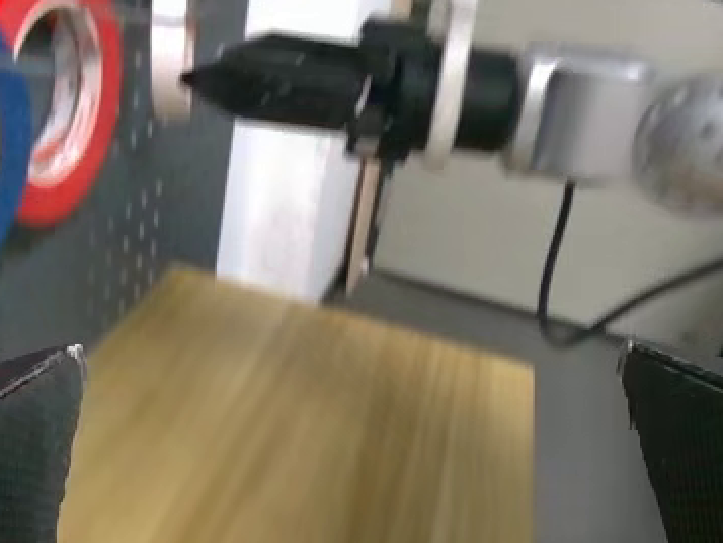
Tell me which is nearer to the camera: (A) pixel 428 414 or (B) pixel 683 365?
(B) pixel 683 365

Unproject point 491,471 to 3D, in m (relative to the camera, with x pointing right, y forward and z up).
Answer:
(0.077, 0.486, -0.121)

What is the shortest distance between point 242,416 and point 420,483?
11.4 cm

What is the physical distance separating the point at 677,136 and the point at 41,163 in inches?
10.50

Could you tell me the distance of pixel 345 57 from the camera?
357 mm

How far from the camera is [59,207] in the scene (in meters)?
0.345

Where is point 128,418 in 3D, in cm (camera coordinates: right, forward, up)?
(-13.7, 45.5, -8.7)

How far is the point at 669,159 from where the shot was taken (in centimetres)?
34.6

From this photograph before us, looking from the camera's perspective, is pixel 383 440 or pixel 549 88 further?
pixel 383 440

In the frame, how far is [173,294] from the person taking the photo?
0.577 metres

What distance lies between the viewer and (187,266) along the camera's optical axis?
2.067 ft

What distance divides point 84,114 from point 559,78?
21.0 centimetres

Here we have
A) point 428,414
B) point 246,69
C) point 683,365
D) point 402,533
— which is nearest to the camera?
point 683,365

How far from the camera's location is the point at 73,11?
335mm

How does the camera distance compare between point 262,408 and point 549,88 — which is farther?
point 262,408

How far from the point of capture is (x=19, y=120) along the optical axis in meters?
0.284

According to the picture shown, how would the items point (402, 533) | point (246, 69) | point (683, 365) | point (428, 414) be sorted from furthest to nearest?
1. point (428, 414)
2. point (402, 533)
3. point (246, 69)
4. point (683, 365)

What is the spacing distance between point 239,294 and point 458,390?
0.580 feet

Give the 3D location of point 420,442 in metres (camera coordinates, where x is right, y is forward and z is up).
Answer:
(0.035, 0.498, -0.107)

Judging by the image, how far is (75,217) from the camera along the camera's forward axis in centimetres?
41.2

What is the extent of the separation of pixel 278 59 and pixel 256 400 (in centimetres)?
22.9

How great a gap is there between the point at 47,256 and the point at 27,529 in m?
0.340

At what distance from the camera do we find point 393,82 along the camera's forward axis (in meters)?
0.357
